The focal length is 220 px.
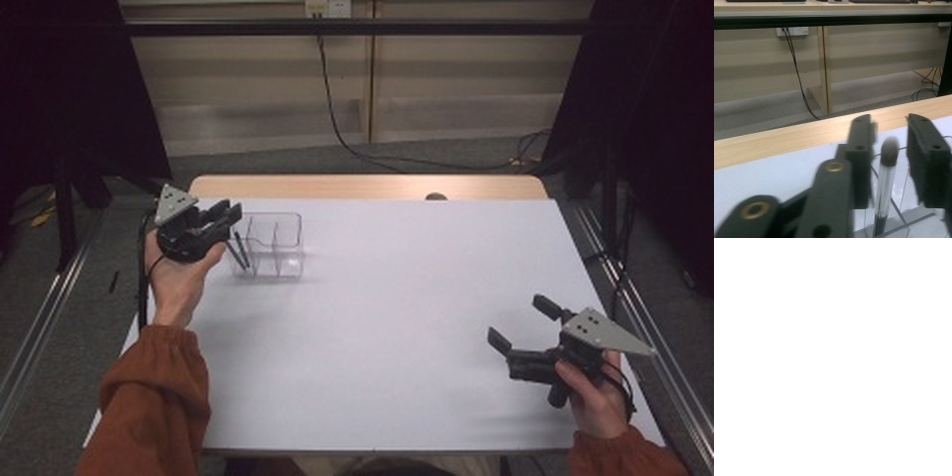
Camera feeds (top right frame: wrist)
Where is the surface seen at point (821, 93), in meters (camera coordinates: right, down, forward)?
(-0.075, -0.183, 1.593)

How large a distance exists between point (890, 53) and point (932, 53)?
420mm

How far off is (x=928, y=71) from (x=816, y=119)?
117.7 centimetres

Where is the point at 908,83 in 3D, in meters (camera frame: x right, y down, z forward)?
(0.714, -0.337, 1.968)

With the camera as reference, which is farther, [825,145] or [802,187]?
[825,145]

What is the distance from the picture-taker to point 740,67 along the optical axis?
1286 millimetres

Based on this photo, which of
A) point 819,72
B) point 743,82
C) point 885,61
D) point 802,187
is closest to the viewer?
point 802,187

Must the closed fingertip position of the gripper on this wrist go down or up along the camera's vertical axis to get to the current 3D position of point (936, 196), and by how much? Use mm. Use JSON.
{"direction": "down", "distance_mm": 23}

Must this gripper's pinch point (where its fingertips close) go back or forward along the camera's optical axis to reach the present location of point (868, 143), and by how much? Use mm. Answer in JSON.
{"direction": "back", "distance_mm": 26}

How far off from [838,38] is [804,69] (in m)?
0.295

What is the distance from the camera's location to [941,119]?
38.1cm

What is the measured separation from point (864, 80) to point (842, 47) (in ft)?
1.520

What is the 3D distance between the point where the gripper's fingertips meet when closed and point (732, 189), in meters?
0.240

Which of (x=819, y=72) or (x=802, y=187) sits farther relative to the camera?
(x=819, y=72)

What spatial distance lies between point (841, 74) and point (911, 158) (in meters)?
1.466

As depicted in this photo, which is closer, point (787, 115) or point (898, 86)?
point (787, 115)

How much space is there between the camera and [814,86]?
1.534m

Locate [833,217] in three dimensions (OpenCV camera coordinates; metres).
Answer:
(0.000, 0.024, 0.053)

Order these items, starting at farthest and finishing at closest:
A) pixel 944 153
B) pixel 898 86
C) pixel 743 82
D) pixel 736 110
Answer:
pixel 898 86, pixel 736 110, pixel 743 82, pixel 944 153

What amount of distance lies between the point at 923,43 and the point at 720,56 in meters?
1.364

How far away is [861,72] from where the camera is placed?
1561 millimetres

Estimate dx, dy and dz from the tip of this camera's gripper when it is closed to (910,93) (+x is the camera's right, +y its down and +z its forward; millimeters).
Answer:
(677, -238, 1757)

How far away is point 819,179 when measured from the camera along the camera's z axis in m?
0.069

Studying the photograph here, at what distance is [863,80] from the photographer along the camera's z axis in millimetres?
1811

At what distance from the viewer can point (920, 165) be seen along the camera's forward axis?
81 millimetres

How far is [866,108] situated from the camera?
1.705 meters

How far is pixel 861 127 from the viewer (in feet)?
0.327
